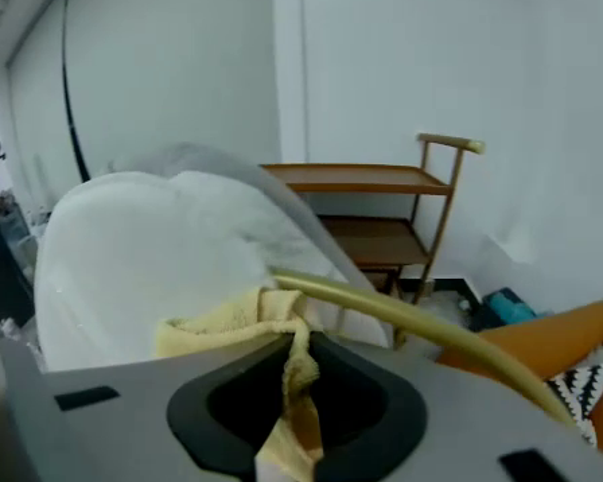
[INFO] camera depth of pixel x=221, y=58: 718 mm
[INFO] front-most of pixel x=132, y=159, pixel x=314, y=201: Pixel x=314, y=201
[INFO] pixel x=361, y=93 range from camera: 613 mm
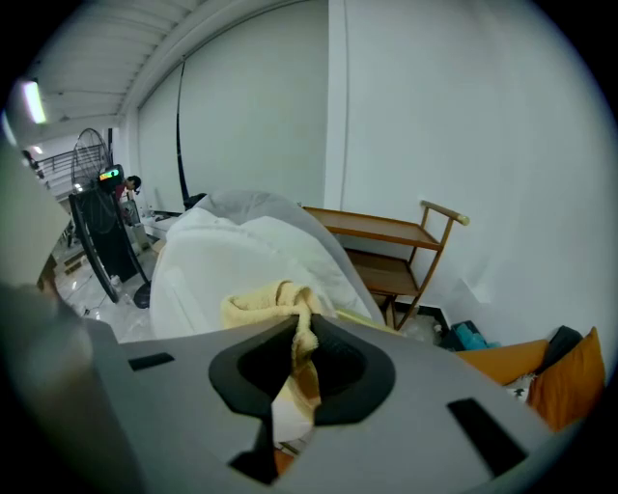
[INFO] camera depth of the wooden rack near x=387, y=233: 501 mm
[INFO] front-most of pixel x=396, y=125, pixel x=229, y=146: Pixel x=396, y=125
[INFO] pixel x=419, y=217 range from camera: 686 mm
